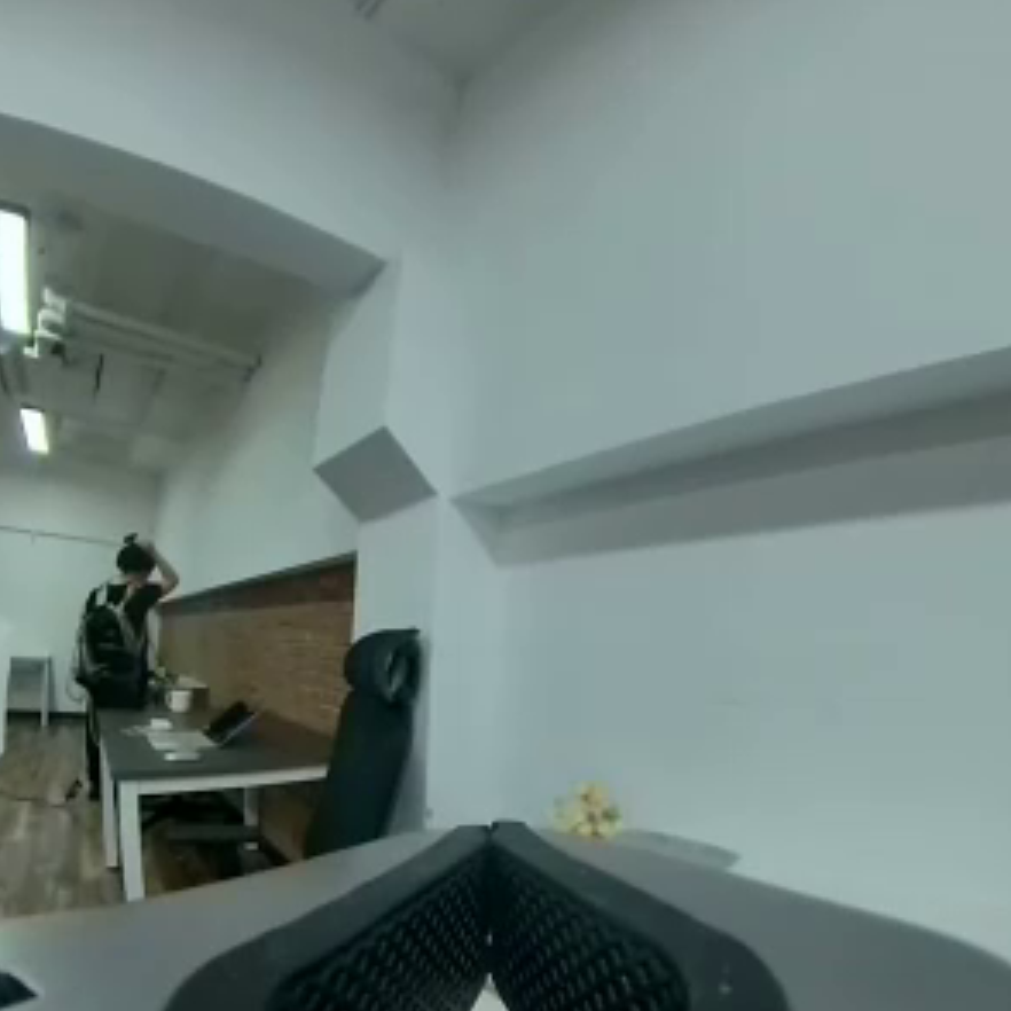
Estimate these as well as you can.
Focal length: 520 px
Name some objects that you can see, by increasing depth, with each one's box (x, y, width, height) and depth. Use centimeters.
- yellow flower: [554, 781, 68, 58], 84.3 cm
- black office chair: [165, 629, 258, 227], 103.5 cm
- black backpack: [76, 588, 72, 120], 229.4 cm

